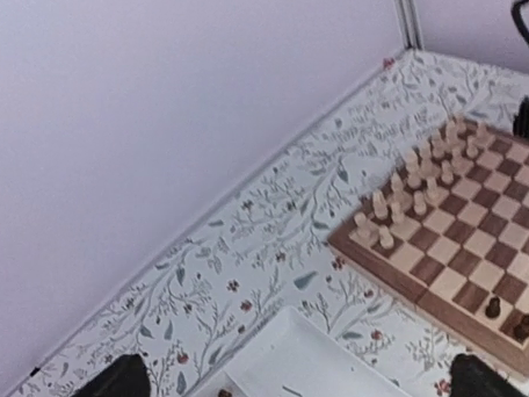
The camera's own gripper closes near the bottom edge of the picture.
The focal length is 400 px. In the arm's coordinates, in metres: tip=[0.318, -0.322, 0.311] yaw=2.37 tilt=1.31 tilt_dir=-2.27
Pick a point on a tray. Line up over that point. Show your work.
Tray: pixel (330, 383)
Going straight down, the gripper lands: below the image
Error right in the image ~ -0.054 m
Error up in the image ~ 0.106 m
Image right, in the arm's axes = (cos(yaw), sin(yaw)) = (cos(2.37), sin(2.37)) = (-0.717, 0.697)
Image up, in the arm's axes = (-sin(yaw), cos(yaw)) = (-0.697, -0.717)
Move = error right * image right + error up * image up = -0.054 * (-0.717, 0.697) + 0.106 * (-0.697, -0.717) = (-0.035, -0.114) m
Target = tip + move = (0.318, -0.322) + (-0.035, -0.114) = (0.283, -0.436) m
Length of the move = sqrt((-0.035)**2 + (-0.114)**2) = 0.119 m
Lined up before the move (within 0.02 m)? 0.119 >= 0.02, so no
